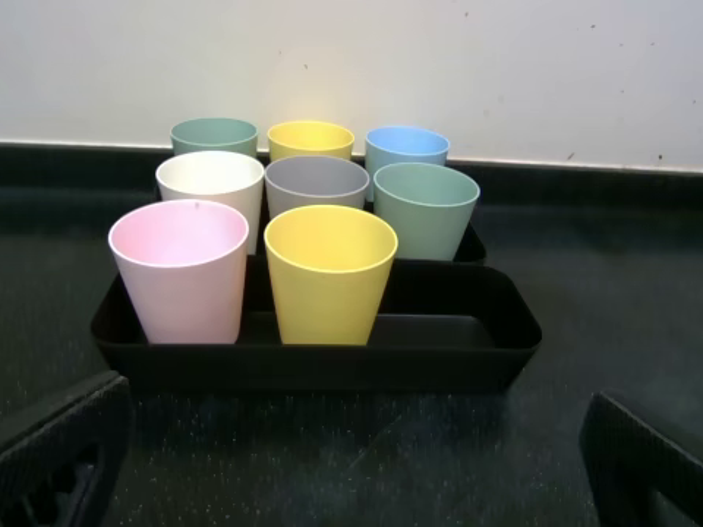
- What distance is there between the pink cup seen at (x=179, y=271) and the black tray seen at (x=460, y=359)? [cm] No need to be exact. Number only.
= 16
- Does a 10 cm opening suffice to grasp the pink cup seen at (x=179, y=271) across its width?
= Yep.
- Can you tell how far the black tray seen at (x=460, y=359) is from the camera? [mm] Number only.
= 272
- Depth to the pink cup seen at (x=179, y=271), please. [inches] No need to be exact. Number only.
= 9
